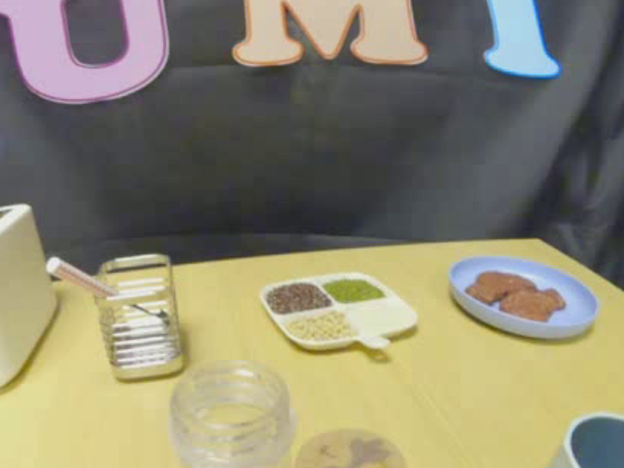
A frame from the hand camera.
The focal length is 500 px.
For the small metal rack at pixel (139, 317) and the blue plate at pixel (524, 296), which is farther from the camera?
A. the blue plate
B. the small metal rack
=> A
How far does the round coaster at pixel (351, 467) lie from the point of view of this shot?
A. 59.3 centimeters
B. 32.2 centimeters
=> B
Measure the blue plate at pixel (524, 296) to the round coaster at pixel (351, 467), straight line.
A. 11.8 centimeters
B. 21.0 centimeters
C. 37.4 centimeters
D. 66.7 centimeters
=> C
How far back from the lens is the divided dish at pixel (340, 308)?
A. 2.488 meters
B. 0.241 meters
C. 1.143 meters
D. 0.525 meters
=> D
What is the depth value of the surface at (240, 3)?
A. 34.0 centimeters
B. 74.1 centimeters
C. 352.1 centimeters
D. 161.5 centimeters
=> B
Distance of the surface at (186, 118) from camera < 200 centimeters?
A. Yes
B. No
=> A
